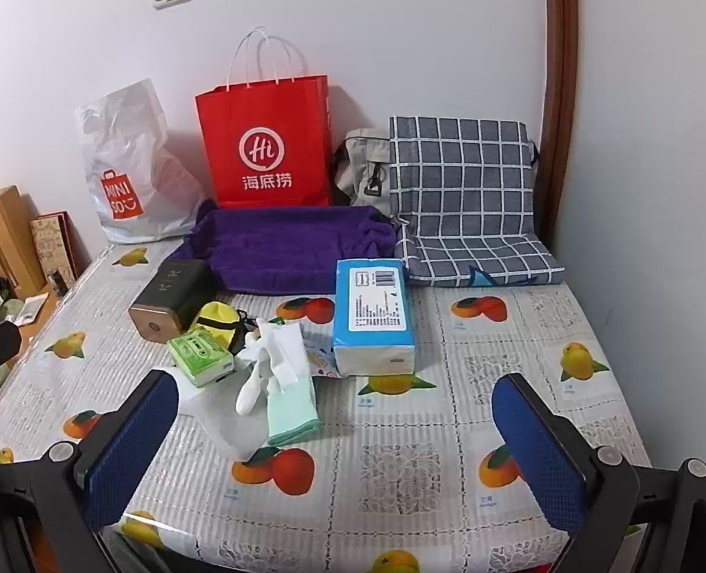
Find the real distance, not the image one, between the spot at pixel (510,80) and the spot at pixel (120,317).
0.872 metres
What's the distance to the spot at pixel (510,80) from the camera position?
0.643 metres
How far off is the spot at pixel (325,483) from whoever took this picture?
0.320 metres
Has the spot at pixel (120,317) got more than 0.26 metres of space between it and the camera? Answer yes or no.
Yes
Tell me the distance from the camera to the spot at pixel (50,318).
0.500 metres
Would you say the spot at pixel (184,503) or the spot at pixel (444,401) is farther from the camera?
The spot at pixel (444,401)
